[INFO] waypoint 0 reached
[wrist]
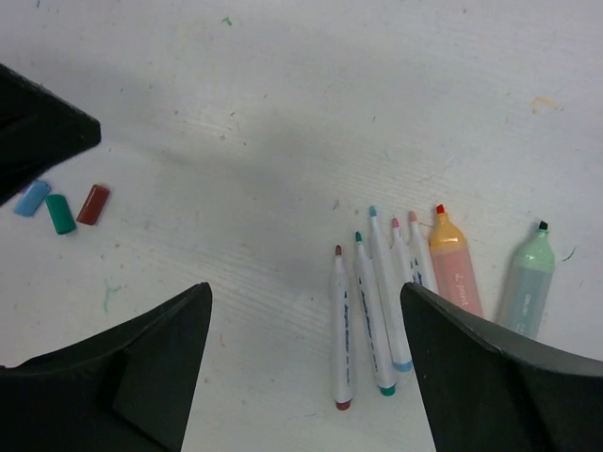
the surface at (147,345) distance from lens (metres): 0.09
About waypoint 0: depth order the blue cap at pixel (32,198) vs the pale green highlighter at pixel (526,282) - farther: blue cap
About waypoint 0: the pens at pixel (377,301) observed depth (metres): 0.25
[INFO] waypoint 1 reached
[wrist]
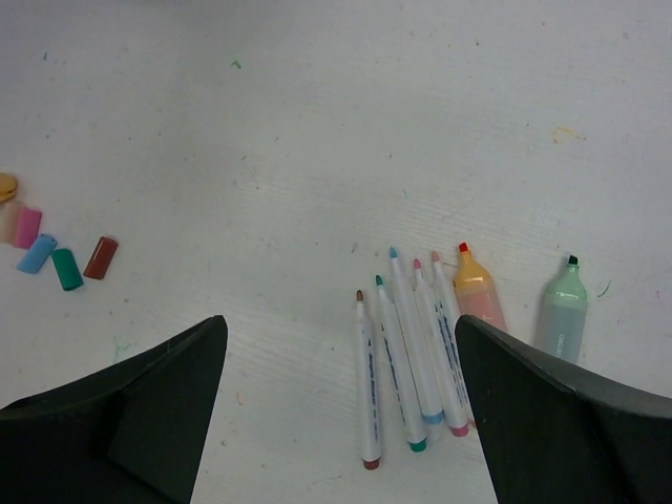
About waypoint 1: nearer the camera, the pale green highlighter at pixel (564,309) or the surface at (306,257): pale green highlighter at pixel (564,309)
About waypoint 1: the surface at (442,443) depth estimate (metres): 0.26
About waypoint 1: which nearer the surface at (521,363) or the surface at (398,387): surface at (521,363)
